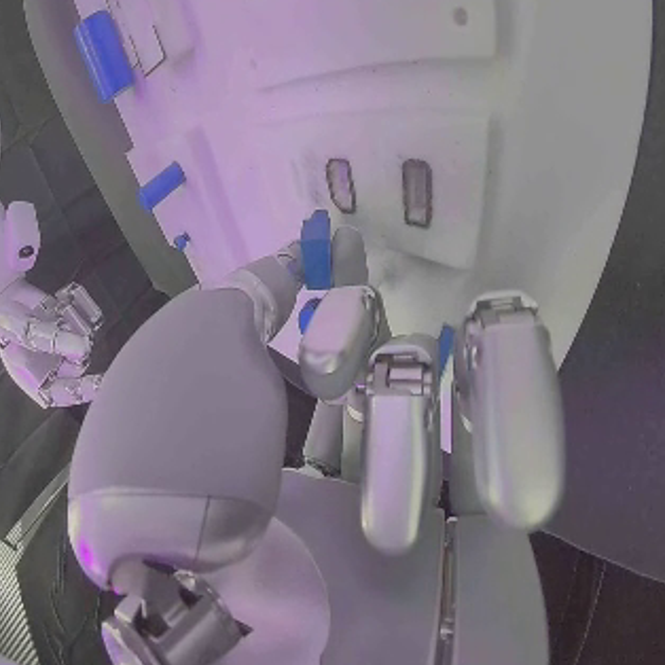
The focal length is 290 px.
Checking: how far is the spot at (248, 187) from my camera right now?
176 mm
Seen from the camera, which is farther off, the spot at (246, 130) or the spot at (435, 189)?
the spot at (246, 130)
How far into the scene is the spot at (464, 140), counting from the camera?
86 mm
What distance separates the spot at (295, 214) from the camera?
162 mm
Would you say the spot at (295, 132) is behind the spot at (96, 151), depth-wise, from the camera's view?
no
